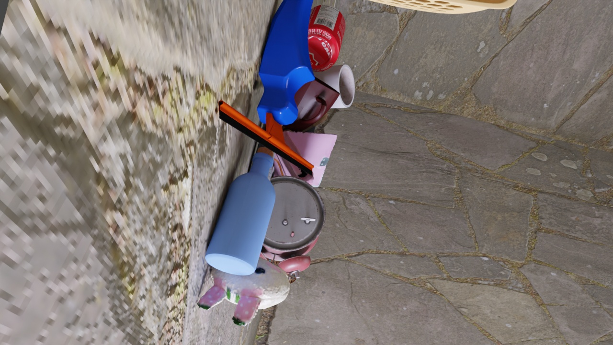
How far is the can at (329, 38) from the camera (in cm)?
74.7
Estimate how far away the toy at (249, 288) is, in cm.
44.7
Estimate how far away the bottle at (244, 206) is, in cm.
43.4
